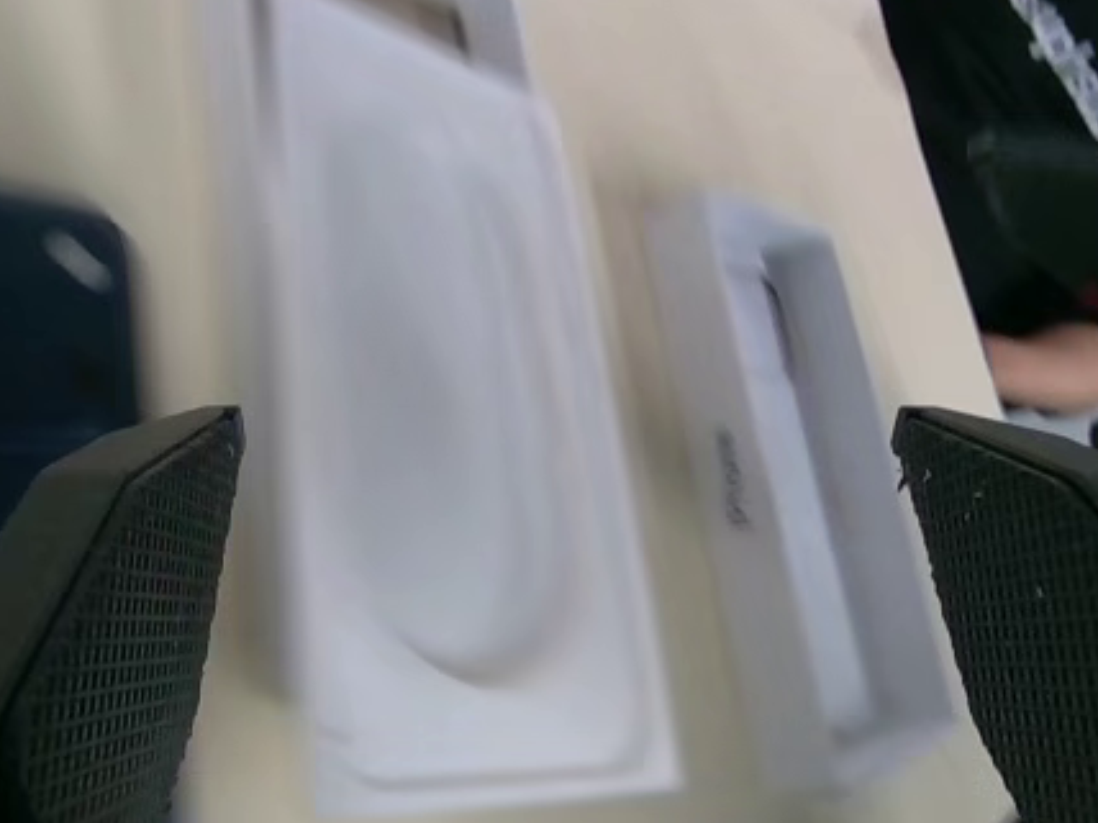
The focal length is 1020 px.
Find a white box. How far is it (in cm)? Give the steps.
Location: (829, 621)
Edges: (742, 204), (864, 781)
Span in the image = √((864 − 742)² + (781 − 204)²) = 590 px
True span ≈ 18.9 cm
Depth = focal length × true span ÷ span in the image = 1020 × 18.9 ÷ 590 = 32.7 cm
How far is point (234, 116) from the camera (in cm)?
20.4
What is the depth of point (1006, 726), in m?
0.08
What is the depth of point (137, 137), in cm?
18.8
